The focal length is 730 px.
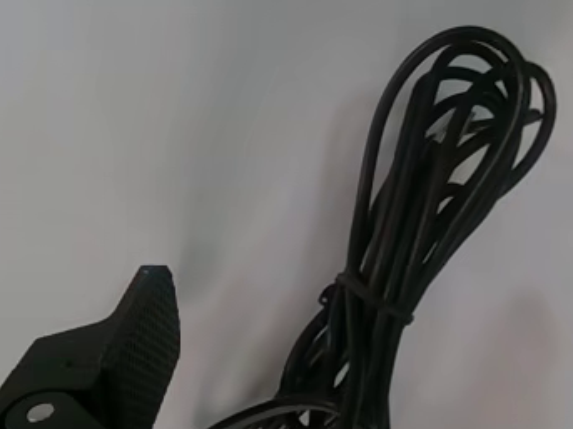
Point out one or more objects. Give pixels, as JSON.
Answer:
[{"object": "thinner black cord", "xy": [375, 312]}]

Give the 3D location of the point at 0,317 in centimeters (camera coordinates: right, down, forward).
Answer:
(-6.3, 2.3, 16.8)

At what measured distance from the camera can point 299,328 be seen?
174 mm

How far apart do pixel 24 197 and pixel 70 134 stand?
0.70 inches

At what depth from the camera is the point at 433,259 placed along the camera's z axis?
162 millimetres

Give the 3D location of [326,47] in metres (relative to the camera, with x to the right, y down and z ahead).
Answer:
(0.010, -0.041, 0.182)

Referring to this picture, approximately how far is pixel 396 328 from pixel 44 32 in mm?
105

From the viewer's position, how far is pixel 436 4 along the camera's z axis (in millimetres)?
186

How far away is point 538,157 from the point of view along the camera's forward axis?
181 millimetres

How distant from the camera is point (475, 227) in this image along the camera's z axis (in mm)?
168

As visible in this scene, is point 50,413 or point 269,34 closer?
point 50,413

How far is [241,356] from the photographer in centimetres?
17.2

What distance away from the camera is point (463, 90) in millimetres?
175

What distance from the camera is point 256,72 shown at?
0.179 m

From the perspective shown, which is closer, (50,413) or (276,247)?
(50,413)

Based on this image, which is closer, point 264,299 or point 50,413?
point 50,413

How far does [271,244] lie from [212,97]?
0.038 metres

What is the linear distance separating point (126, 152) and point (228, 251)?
0.033 meters
